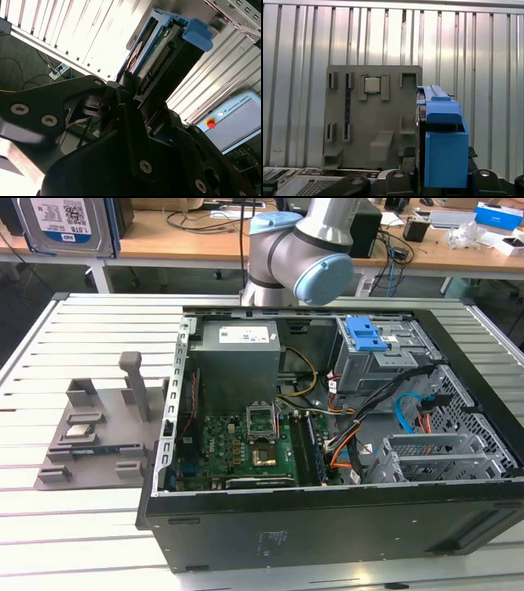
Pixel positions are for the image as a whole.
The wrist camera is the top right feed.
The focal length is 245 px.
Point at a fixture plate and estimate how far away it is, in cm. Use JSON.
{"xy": [373, 110], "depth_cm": 52.3}
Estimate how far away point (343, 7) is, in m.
0.549
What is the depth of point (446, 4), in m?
0.560
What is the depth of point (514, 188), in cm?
11.5
